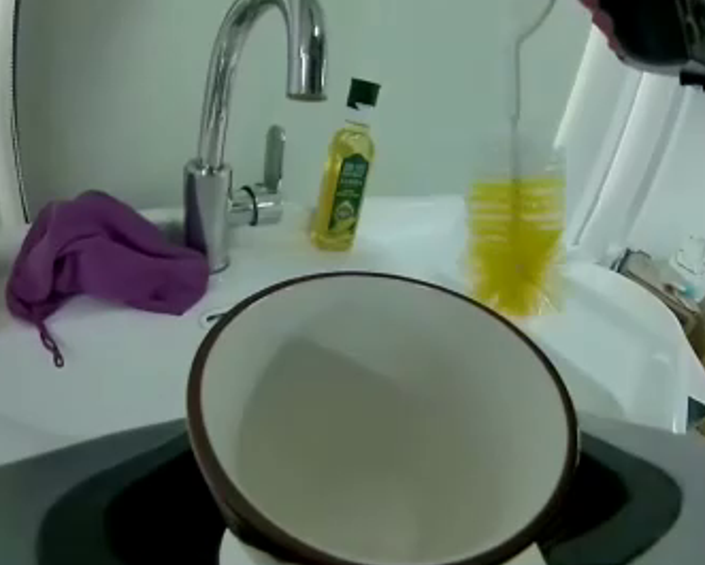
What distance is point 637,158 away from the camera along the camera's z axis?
1.55 m

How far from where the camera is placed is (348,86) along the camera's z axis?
0.51 meters

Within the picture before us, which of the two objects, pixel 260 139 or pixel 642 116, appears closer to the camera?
pixel 260 139

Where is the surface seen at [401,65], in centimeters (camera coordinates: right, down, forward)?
(9.2, -41.7, 53.7)

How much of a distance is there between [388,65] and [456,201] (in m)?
0.30

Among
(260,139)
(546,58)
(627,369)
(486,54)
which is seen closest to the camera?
(627,369)

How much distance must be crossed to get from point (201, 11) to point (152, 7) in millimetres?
65

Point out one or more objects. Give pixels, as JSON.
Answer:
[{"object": "yellow loop-handled bottle brush", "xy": [516, 231]}]

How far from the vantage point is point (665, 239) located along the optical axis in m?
2.73

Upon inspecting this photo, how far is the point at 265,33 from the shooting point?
38.7 centimetres

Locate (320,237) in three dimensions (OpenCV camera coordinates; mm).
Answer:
(-40, -55, 393)

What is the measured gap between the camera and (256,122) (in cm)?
45.8

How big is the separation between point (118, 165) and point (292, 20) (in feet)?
1.24

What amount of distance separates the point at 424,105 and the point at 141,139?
54.3 centimetres

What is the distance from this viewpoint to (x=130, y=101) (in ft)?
1.13

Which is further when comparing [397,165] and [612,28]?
[397,165]

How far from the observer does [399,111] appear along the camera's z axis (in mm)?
597

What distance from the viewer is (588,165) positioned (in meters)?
1.04
